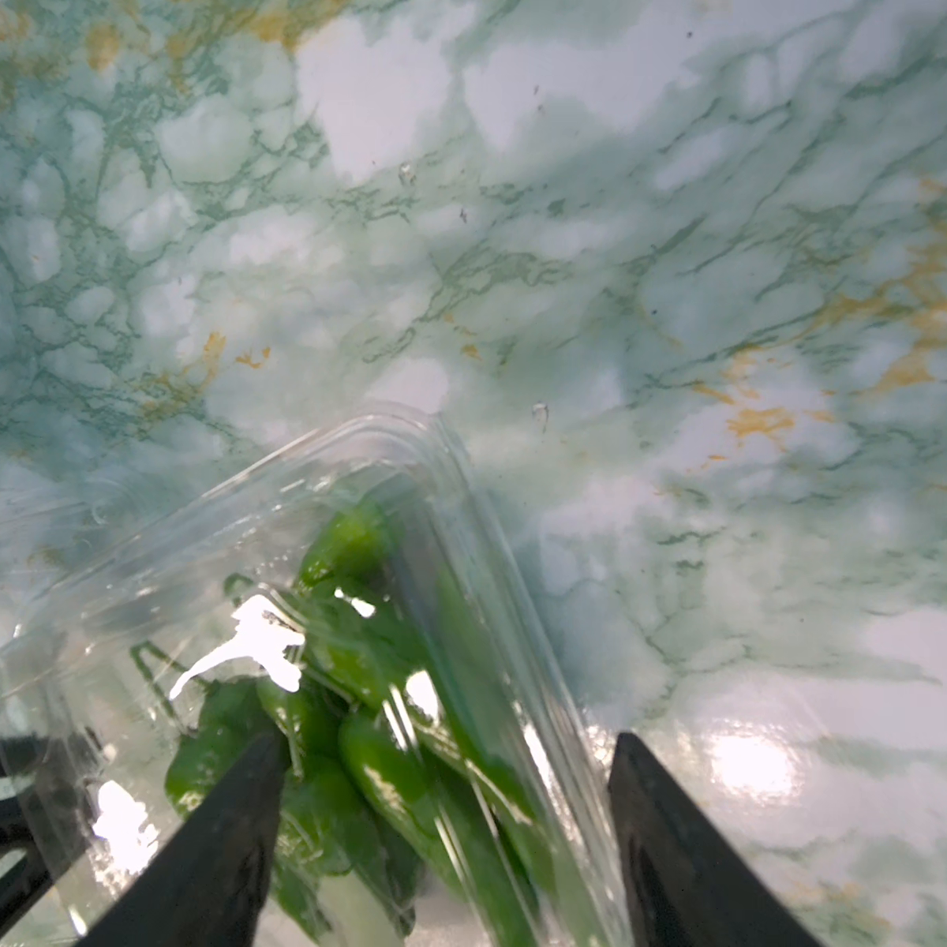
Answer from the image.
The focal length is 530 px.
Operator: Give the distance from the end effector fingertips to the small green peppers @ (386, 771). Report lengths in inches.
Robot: That's about 1.5 inches.
